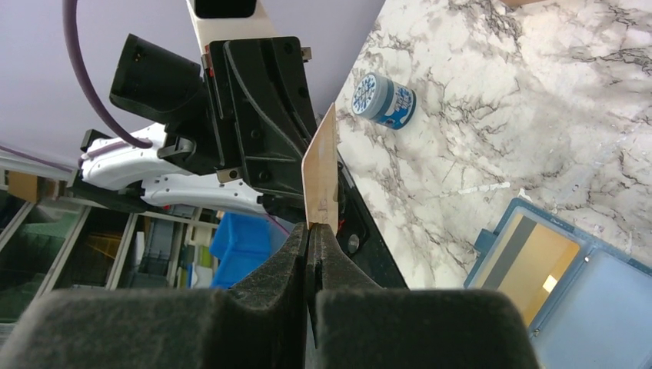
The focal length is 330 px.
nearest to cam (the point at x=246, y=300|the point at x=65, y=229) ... point at x=246, y=300
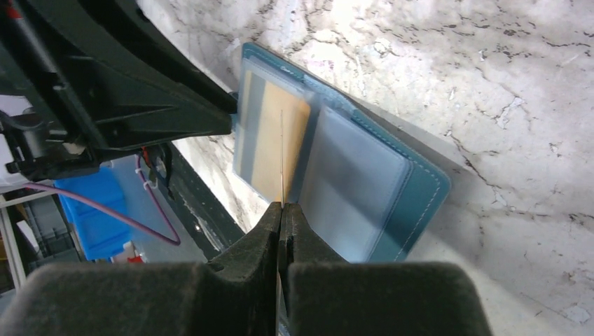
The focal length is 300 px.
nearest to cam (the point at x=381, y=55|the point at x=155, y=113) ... point at x=381, y=55
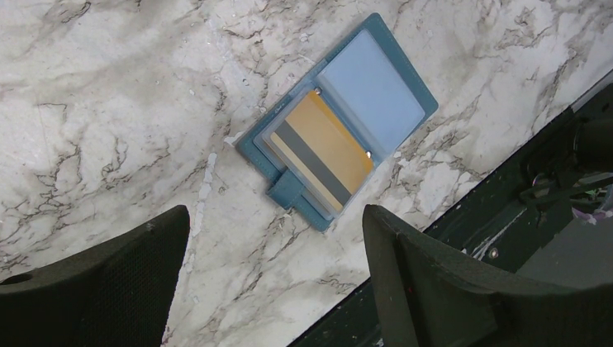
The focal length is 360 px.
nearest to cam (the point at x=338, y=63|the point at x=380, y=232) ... point at x=380, y=232
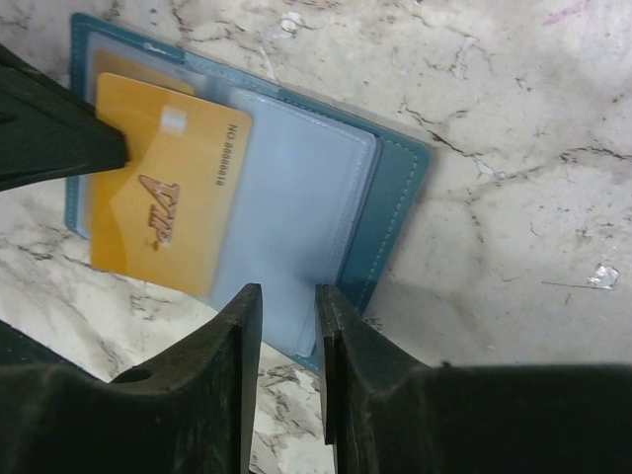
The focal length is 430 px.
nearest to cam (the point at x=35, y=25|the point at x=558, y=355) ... point at x=558, y=355
